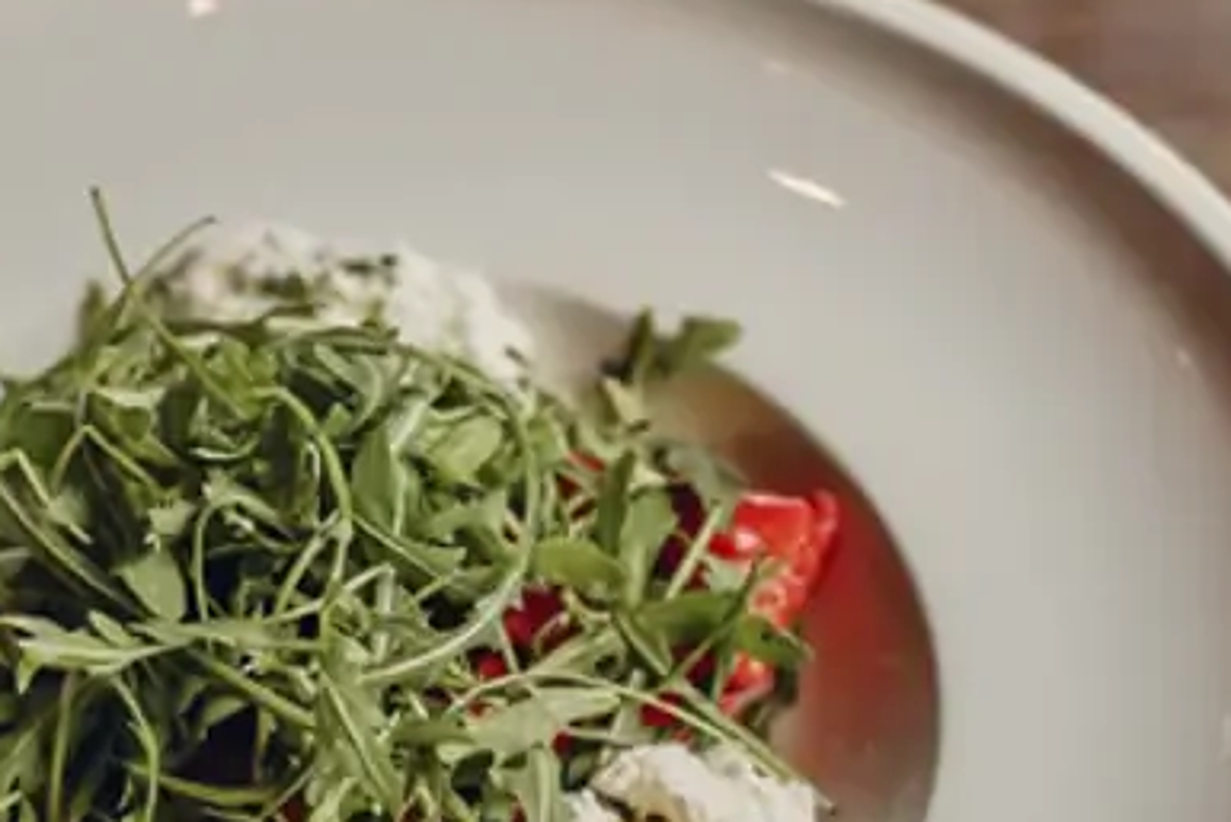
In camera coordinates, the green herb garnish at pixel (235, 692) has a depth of 68.7 cm.
